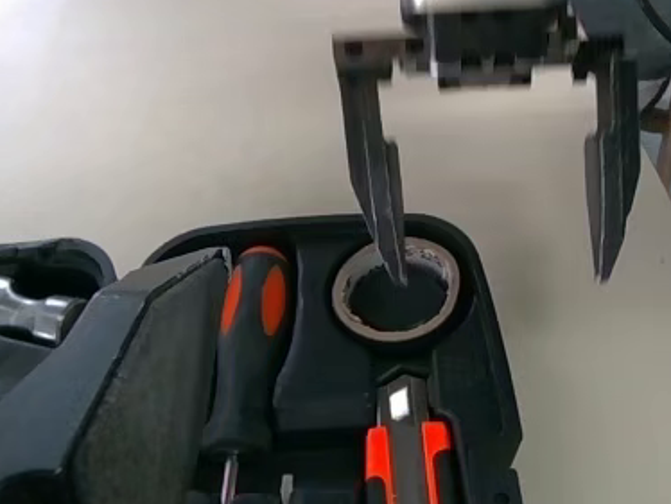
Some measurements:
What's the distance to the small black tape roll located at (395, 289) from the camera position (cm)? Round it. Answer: 27 centimeters.
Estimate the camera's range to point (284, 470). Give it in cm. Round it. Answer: 24 centimeters.
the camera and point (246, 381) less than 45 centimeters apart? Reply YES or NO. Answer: YES.
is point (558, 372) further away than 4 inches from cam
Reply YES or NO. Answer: YES.
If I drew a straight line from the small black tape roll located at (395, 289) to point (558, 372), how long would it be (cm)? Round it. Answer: 7 centimeters.
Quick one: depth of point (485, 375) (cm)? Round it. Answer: 24 centimeters.
